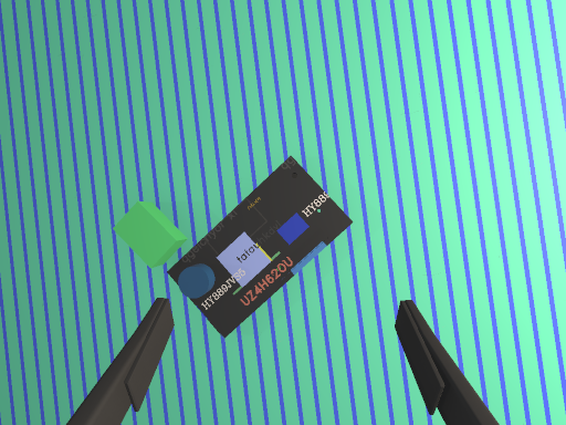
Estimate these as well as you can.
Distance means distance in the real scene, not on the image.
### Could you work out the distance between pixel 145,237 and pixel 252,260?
5.3 in

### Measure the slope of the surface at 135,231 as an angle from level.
0 degrees

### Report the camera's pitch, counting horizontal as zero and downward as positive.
84 degrees

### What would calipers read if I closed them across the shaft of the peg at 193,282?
1.5 in

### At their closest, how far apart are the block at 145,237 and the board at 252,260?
0.5 in

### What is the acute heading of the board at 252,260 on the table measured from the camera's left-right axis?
43 degrees

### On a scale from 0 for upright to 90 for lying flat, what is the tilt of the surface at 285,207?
90 degrees

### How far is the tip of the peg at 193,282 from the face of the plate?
0.9 in

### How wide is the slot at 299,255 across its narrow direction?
0.6 in

